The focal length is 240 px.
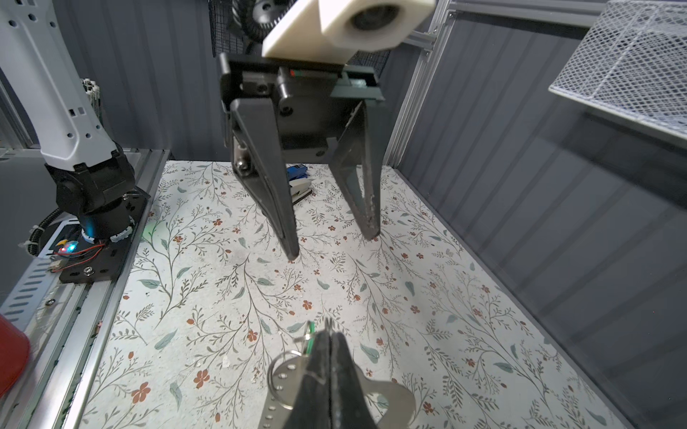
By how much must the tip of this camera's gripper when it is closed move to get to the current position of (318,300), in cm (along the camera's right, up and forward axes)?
(-2.1, -10.0, 32.6)

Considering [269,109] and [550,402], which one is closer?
[269,109]

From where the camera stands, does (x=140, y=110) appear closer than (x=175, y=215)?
No

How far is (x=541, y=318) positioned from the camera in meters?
0.502

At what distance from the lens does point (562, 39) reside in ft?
1.492

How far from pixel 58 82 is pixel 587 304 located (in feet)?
2.812

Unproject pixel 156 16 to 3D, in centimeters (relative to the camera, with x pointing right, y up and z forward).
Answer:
(-37.4, 38.8, 51.7)

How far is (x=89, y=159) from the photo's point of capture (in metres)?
0.332

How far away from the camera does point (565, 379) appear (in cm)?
40.5

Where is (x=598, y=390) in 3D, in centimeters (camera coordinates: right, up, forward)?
(44.7, -28.3, 40.2)

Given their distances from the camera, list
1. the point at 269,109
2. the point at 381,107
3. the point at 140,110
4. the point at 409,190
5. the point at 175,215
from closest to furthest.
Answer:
the point at 269,109 < the point at 381,107 < the point at 175,215 < the point at 140,110 < the point at 409,190

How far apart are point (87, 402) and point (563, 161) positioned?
0.796m

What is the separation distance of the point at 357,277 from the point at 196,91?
1.914 ft

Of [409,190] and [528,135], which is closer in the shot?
[528,135]

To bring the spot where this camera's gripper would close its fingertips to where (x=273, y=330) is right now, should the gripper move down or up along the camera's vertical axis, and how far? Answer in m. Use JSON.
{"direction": "down", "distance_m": 0.123}

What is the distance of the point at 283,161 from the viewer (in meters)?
0.128

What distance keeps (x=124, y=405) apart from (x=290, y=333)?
0.654ft

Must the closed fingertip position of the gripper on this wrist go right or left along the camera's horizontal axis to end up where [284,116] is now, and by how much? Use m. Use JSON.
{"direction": "left", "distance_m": 0.027}

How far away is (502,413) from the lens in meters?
0.347

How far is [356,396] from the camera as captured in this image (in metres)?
0.064

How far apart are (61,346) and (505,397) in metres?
0.615

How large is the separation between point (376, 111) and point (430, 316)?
0.409m

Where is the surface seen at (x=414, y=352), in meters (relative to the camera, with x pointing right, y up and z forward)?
(0.134, -0.216, 0.386)

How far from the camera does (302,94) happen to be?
13.5 centimetres

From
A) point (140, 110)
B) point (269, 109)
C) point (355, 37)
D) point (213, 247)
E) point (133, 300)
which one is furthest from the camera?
point (140, 110)

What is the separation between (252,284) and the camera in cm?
41.8

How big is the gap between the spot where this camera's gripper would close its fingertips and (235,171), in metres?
0.119
